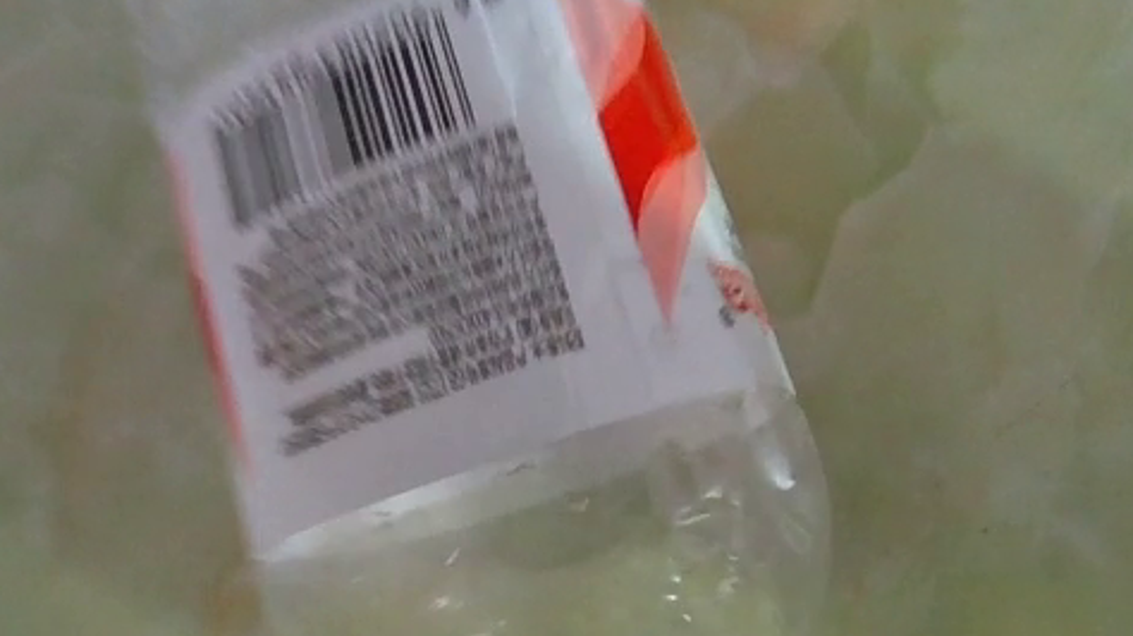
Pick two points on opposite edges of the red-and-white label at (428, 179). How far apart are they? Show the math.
Actual size ≈ 4.6 cm
Edges: (370, 0), (520, 459)
Apparent size = sqrt((520 - 370)^2 + (459 - 0)^2) = 483 px
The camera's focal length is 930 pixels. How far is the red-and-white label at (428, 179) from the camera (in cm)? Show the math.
Distance = focal length * actual size / apparent size = 930 * 4.6 / 483 = 8.9 cm
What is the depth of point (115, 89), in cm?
17.4
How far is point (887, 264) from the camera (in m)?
0.137
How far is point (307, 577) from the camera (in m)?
0.149
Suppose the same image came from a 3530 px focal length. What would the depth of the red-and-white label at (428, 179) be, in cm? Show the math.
Distance = focal length * actual size / apparent size = 3530 * 4.6 / 483 = 33.6 cm
